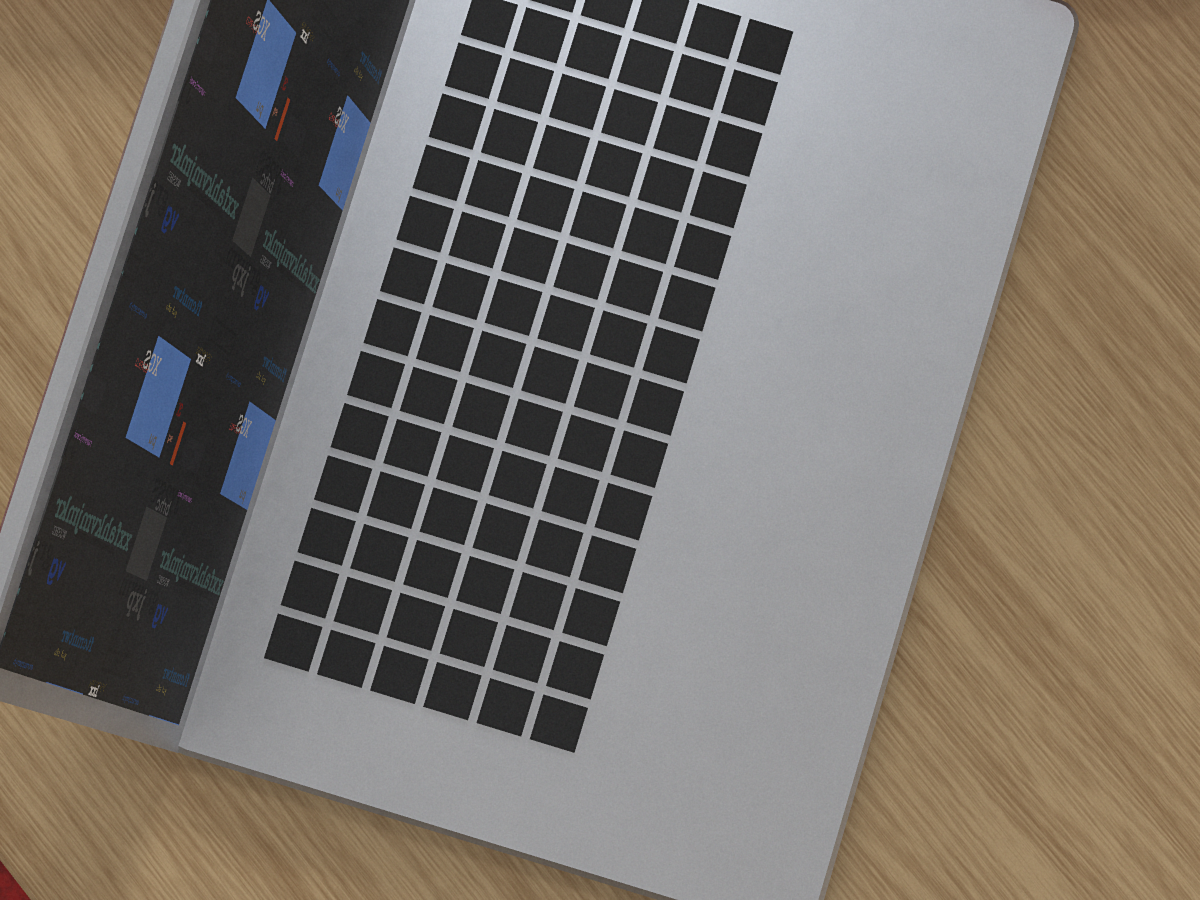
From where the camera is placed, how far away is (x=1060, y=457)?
1.168 m

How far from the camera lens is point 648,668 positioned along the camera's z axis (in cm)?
114.6

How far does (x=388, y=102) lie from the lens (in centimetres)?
116.9

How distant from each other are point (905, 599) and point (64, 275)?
314 mm

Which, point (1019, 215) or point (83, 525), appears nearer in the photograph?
point (83, 525)

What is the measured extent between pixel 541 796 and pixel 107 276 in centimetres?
27.8

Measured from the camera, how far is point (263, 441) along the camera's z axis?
1.139 m

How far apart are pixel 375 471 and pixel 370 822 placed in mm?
121

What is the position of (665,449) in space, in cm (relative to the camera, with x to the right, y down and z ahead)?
(2.3, 0.0, 115.4)

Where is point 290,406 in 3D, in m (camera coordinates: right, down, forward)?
(-0.107, -0.015, 1.155)

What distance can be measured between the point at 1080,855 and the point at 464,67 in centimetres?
34.6

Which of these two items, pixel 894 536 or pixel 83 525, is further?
pixel 894 536

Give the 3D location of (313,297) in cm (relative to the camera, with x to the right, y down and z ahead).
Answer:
(-9.8, -5.2, 115.0)

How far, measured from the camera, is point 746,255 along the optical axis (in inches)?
45.80

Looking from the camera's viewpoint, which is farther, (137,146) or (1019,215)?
(1019,215)

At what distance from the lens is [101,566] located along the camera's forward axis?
1012mm

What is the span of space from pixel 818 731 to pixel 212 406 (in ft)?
0.780

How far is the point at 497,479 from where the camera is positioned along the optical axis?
1.152 m

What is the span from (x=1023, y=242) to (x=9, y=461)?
36.3 centimetres

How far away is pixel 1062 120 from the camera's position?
1182 mm

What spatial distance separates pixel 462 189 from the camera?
1165 millimetres
